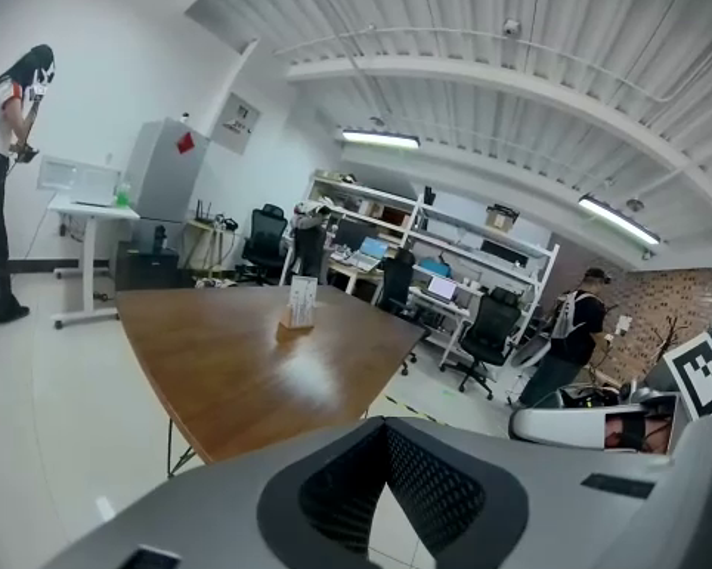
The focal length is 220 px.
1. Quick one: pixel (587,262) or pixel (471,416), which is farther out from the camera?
Pixel (587,262) is more distant.
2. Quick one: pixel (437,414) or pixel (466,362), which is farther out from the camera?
Pixel (466,362) is more distant.
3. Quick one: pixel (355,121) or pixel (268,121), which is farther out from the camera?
Pixel (355,121) is more distant.
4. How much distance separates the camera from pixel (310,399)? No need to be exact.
0.4 metres from the camera.
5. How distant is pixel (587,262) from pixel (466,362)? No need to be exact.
Around 4.1 metres, point to point.
